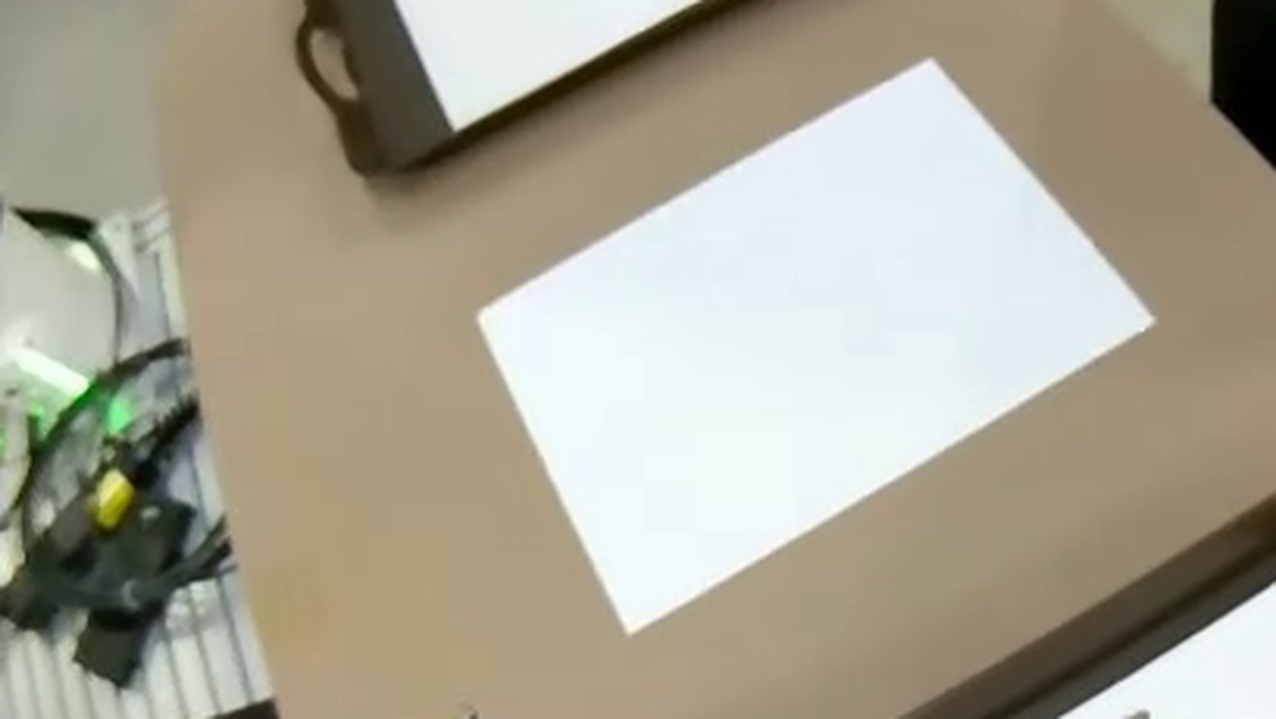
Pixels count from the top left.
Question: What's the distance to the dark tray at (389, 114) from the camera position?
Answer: I'd estimate 0.619 m.

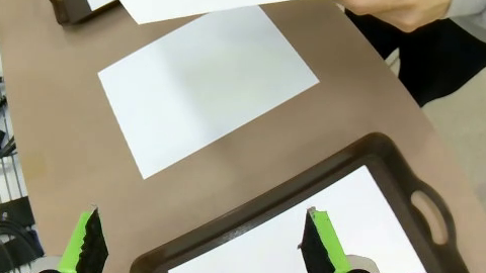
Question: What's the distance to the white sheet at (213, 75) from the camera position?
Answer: I'd estimate 0.499 m.

